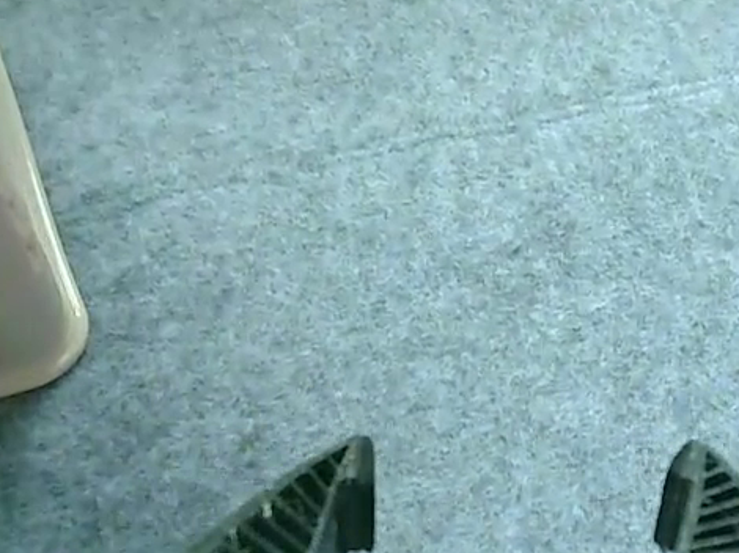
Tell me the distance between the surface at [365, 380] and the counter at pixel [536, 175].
about 11.1 centimetres
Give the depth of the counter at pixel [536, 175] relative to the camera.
about 27.3 centimetres
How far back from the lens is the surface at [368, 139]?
about 26.8 centimetres
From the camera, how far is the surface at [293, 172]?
about 25.5 centimetres
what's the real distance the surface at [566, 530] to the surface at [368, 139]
about 15.4 centimetres
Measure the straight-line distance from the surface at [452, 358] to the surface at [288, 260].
about 6.3 centimetres
